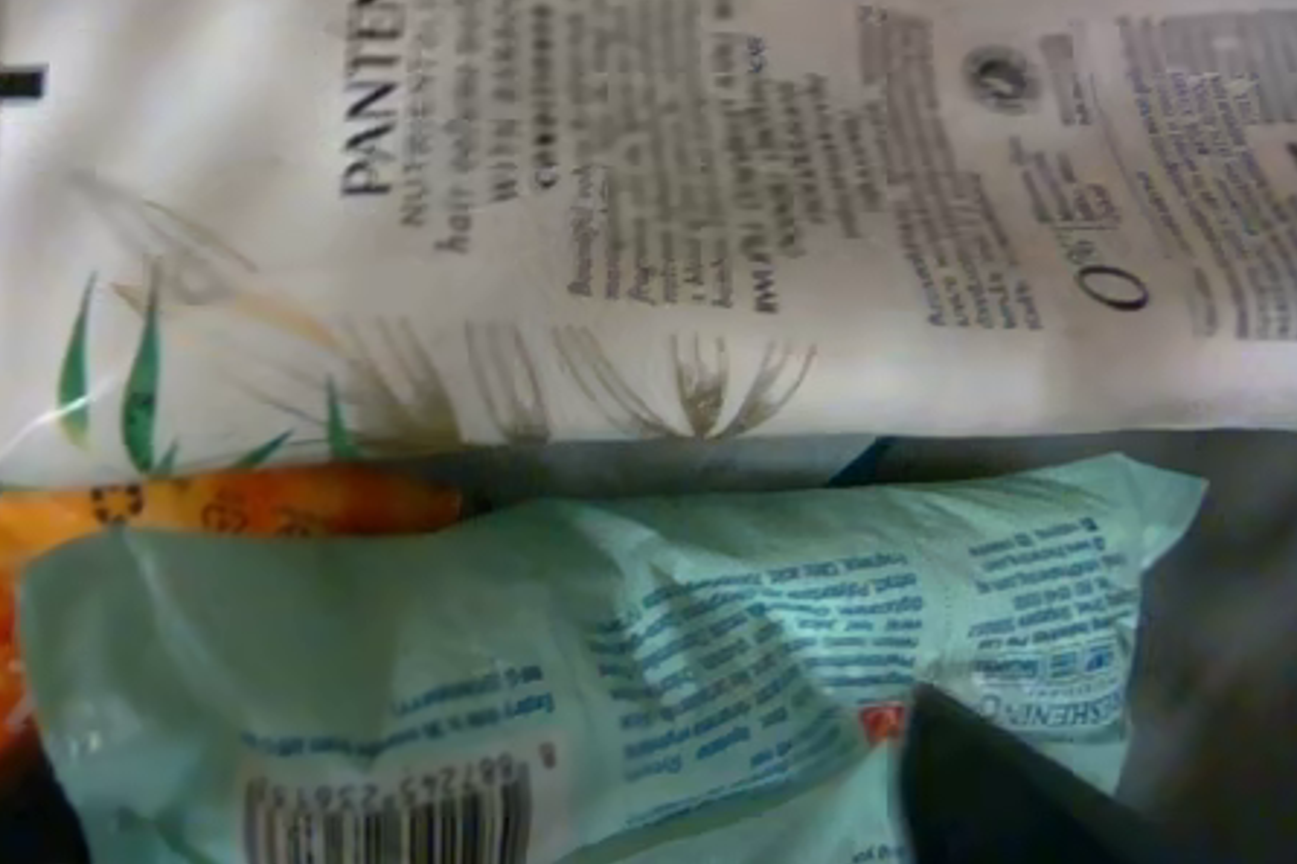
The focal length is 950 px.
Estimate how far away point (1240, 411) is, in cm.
8.8
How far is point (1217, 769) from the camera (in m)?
0.143
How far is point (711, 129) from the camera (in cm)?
8.5
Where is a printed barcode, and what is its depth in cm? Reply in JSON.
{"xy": [394, 862], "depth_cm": 7.4}
